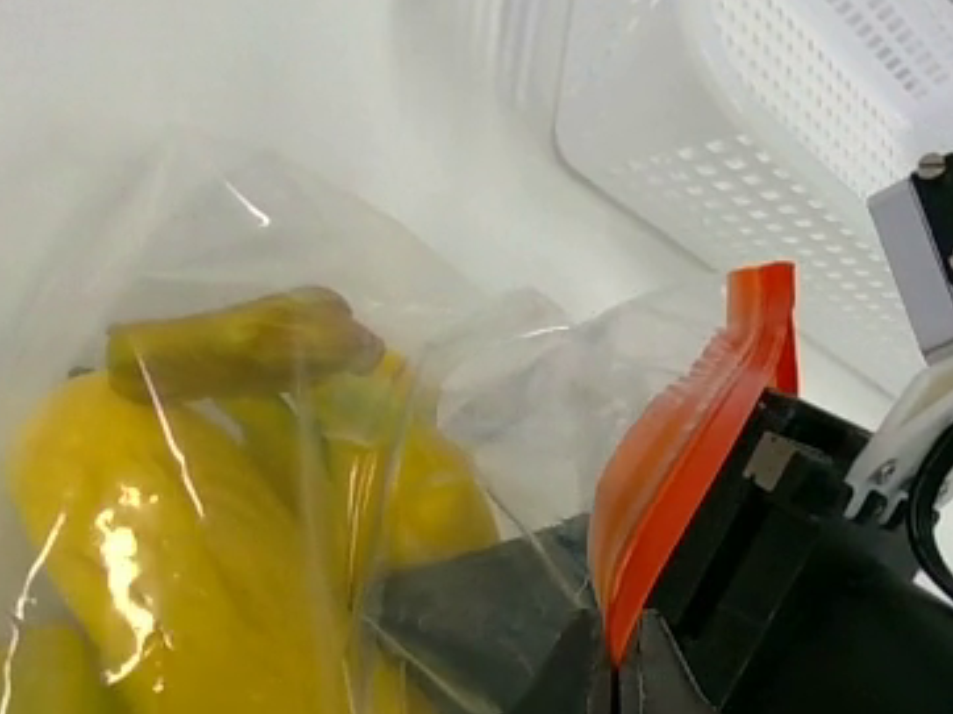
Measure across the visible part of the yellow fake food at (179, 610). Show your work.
Physical size ≈ 4.9 cm
Opposite edges: (100, 655), (304, 541)
Apparent size = √((304 - 100)² + (655 - 541)²) = 234 px
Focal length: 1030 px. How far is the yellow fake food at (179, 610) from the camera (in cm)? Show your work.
Distance = focal length · physical size / apparent size = 1030 · 4.9 / 234 = 21.6 cm
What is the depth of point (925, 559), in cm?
20.9
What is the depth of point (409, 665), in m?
0.240
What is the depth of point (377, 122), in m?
0.342
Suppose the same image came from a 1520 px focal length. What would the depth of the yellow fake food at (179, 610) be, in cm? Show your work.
Distance = focal length · physical size / apparent size = 1520 · 4.9 / 234 = 31.8 cm
